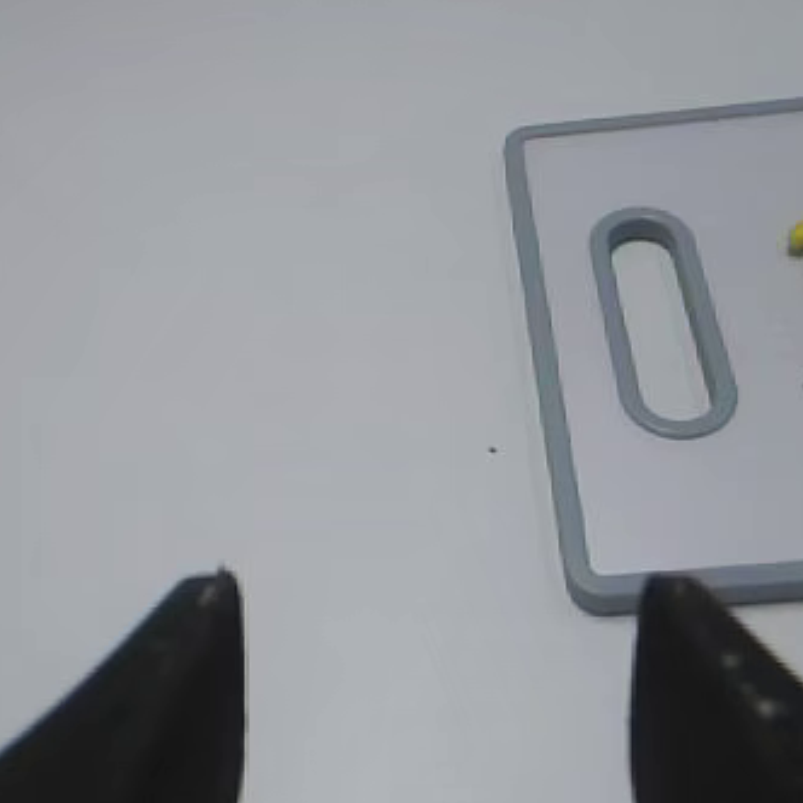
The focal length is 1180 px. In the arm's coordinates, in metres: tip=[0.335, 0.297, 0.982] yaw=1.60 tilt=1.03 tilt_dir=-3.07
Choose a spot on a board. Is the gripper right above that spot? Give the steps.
Board: pixel (603, 506)
Going straight down, the gripper lands: below the picture
Gap right in the picture ≈ 0.042 m
Gap up in the picture ≈ 0.155 m
Picture right, in the arm's axes = (cos(yaw), sin(yaw)) = (cos(1.60), sin(1.60)) = (-0.029, 1.000)
Picture up, in the arm's axes = (-sin(yaw), cos(yaw)) = (-1.000, -0.029)
Move = gap right × picture right + gap up × picture up = 0.042 × (-0.029, 1.000) + 0.155 × (-1.000, -0.029) = (-0.156, 0.038) m
New position = tip + move = (0.335, 0.297) + (-0.156, 0.038) = (0.179, 0.335) m
Length of the move = √((-0.156)² + 0.038²) = 0.161 m
Lined up (within 0.02 m)? 0.161 ≥ 0.02, so no
